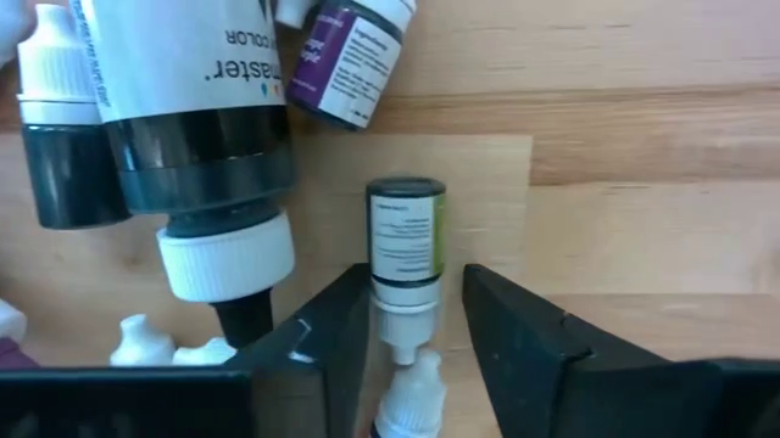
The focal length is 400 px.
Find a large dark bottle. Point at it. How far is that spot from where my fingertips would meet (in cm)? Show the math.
Where the fingertips would meet: pixel (427, 286), depth ≈ 10.9 cm
Large dark bottle: pixel (183, 54), depth ≈ 6.6 cm
Forward = object depth − fingertip depth = 6.6 − 10.9 = -4.3 cm
Right of the fingertips ≈ -4.5 cm
Down from the fingertips ≈ -4.6 cm
Straight-line distance = √(forward² + right² + down²) = √((-4.3)² + (-4.5)² + (-4.6)²) = 7.7 cm
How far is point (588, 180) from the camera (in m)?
0.103
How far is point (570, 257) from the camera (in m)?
0.108
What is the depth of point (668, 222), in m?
0.105
